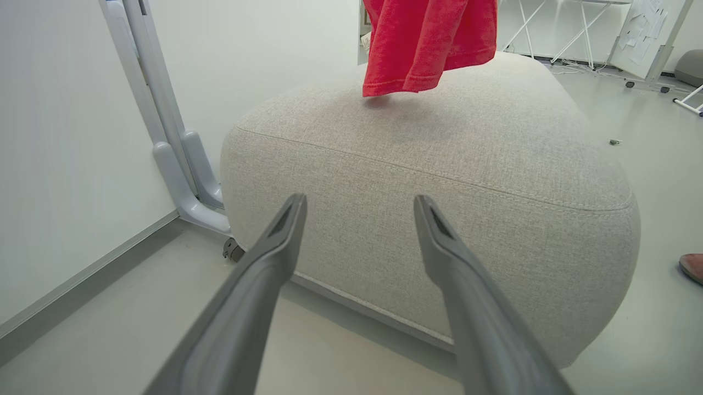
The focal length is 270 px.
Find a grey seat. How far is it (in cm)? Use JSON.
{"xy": [439, 164], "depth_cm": 28.2}
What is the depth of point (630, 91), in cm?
188.6
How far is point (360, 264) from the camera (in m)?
0.34
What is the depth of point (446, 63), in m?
0.31
